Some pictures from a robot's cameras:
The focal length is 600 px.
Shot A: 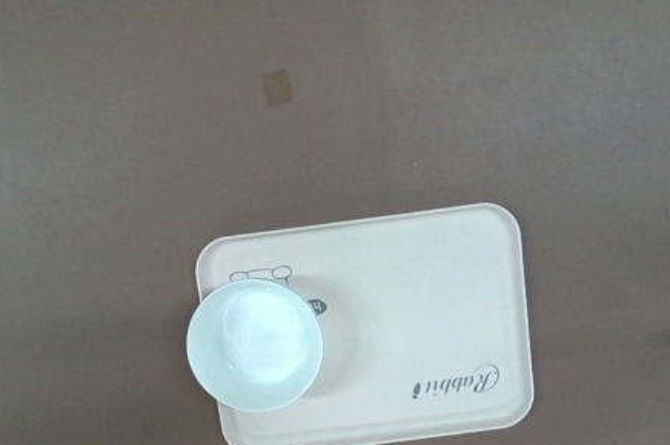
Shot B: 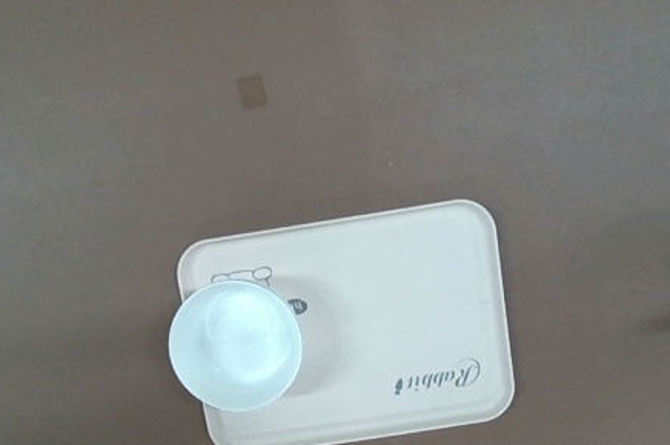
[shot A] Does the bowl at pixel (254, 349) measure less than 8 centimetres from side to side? no
